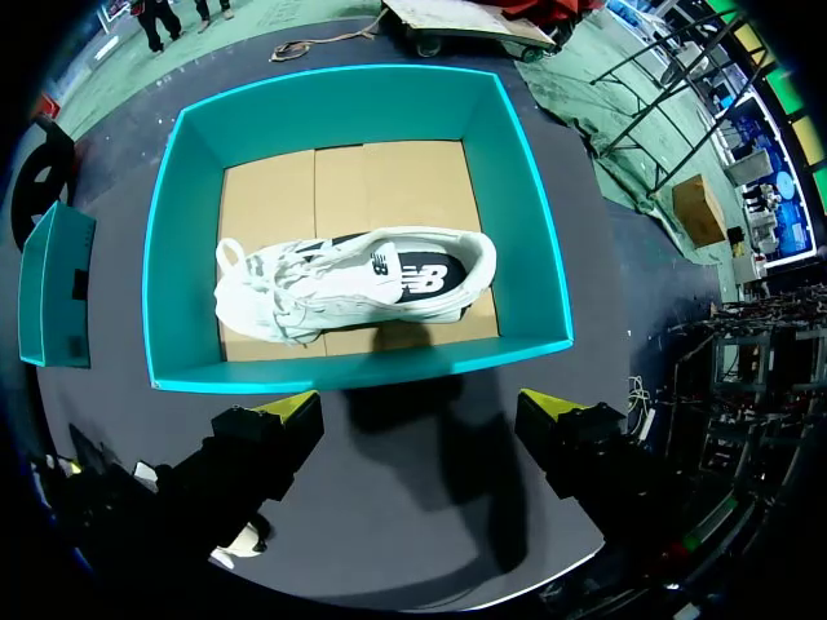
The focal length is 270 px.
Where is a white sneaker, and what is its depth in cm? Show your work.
Location: (357, 282)
Endpoints: (352, 236), (358, 325)
Size in pixels = sqrt((358 - 352)^2 + (325 - 236)^2) = 89 px
Physical size ≈ 7.5 cm
Distance from the camera = focal length * physical size / size in pixels = 270 * 7.5 / 89 = 22.8 cm
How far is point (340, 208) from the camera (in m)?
0.318
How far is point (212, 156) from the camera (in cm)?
25.3
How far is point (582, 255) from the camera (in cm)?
38.1
